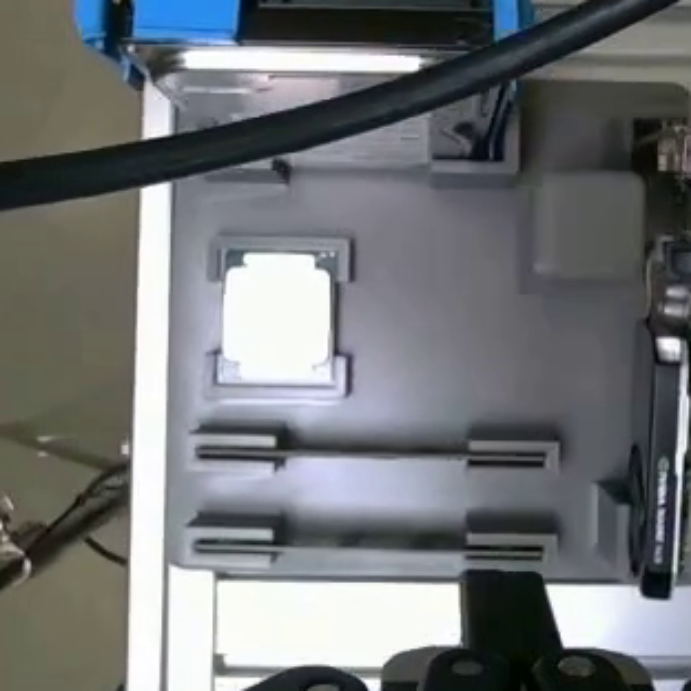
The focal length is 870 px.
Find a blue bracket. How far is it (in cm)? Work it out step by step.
Pixel: (187, 3)
Edges: (76, 24), (238, 24)
Apparent span = 238 - 76 = 162 px
True span ≈ 3.9 cm
Distance = focal length * true span / apparent span = 870 * 3.9 / 162 = 20.9 cm
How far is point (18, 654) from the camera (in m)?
1.22
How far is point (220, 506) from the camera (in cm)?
35.8
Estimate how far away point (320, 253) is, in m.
0.35
